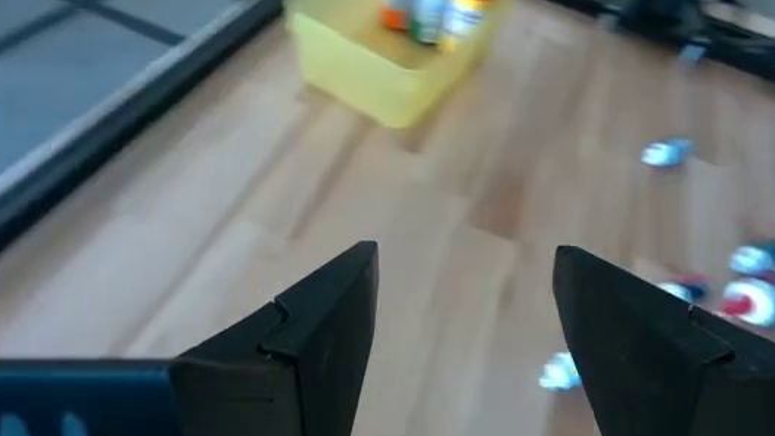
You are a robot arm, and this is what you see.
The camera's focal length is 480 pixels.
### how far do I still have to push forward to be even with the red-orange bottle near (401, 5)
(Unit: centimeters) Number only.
39.2

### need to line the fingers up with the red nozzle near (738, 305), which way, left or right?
right

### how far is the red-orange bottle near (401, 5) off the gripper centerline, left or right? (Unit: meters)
0.041 to the left

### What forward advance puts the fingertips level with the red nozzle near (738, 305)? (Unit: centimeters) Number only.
18.0

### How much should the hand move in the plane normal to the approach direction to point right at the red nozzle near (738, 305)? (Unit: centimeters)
19.9 to the right and 13.2 down

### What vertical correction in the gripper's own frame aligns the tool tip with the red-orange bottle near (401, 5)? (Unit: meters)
0.062 up

